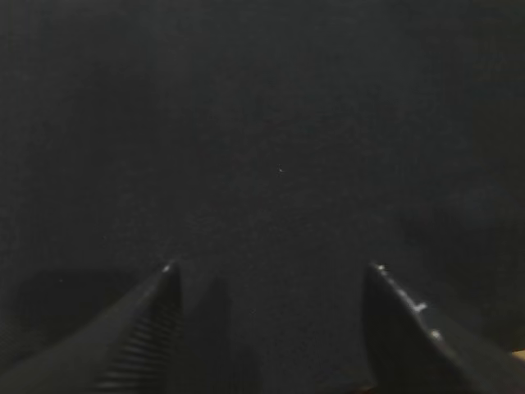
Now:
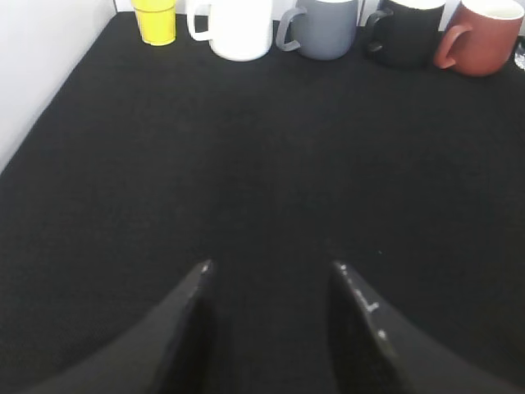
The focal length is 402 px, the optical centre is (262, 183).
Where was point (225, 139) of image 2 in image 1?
[82, 82]
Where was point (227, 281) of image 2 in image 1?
[126, 253]
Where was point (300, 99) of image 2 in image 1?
[163, 12]
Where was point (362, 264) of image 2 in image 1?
[268, 192]
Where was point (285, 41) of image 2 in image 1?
out of view
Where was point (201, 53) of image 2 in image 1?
out of view
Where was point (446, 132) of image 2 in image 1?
[329, 21]
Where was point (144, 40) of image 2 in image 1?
out of view
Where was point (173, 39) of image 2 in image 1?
out of view
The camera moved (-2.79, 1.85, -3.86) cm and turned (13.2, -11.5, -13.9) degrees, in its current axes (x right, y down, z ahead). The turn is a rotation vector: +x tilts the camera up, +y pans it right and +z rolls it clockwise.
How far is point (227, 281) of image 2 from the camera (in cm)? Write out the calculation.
Match in image 1: (126, 253)
Lens distortion: small
Without the rotation = (126, 253) rotated by (-13.2, 11.5, 13.9) degrees = (182, 321)
Parallax in x = 182 - 227 = -45 px
Pixels from centre = 182 - 262 = -80 px
Depth = (focal length * move right - pixels from centre * move ahead) / parallax = (402 * (-2.79) - (-80) * (-3.86)) / (-45) = (-1121.58 - 308.8) / (-45) = -1430.38 / (-45) = 31.8 cm
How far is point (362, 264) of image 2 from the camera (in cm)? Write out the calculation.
Match in image 1: (268, 192)
Lens distortion: small
Without the rotation = (268, 192) rotated by (-13.2, 11.5, 13.9) degrees = (337, 299)
Parallax in y = 299 - 264 = 35 px
Pixels from centre = 299 - 183 = 116 px
Depth = (focal length * move down - pixels from centre * move ahead) / parallax = (402 * 1.85 - 116 * (-3.86)) / 35 = (743.7 - (-447.76)) / 35 = 1191.46 / 35 = 34.0 cm
